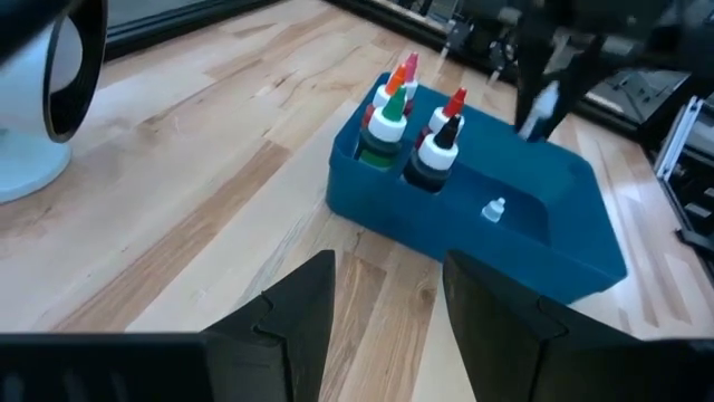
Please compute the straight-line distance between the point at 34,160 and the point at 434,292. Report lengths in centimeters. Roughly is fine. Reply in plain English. The point at 434,292 lies at a distance from the point at 34,160 of about 32 cm.
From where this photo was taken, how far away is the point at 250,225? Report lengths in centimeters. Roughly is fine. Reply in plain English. The estimated depth of the point at 250,225 from the camera is 29 cm.
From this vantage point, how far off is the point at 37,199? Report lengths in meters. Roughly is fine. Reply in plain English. The camera sees the point at 37,199 at a depth of 0.25 m.
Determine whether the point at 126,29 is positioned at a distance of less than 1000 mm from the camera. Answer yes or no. Yes.
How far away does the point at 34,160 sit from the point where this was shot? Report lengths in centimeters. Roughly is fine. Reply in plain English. From the lens, the point at 34,160 is about 26 cm away.
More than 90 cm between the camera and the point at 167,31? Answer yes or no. No.
